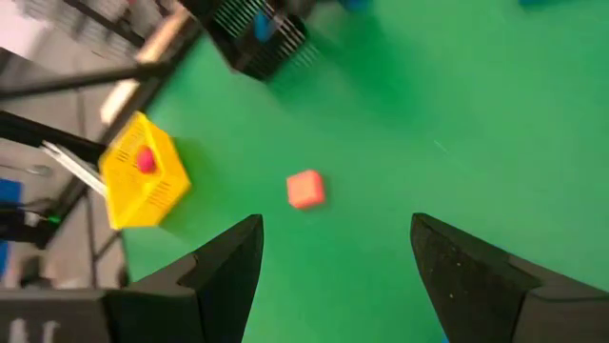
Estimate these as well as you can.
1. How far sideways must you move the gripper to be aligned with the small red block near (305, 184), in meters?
Probably 0.011 meters left.
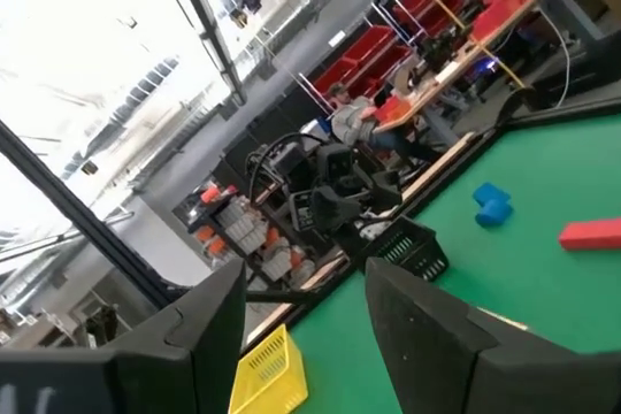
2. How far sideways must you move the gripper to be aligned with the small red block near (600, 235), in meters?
Probably 0.283 meters right.
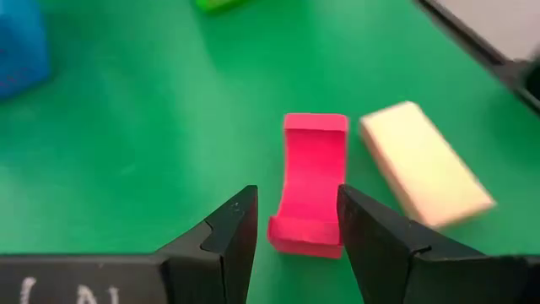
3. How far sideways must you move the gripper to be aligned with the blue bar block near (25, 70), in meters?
Probably 0.202 meters left.
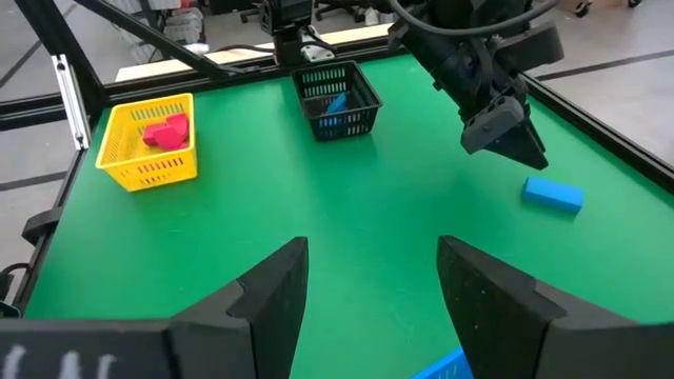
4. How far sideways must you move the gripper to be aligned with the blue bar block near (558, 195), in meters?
Probably 0.238 meters right.
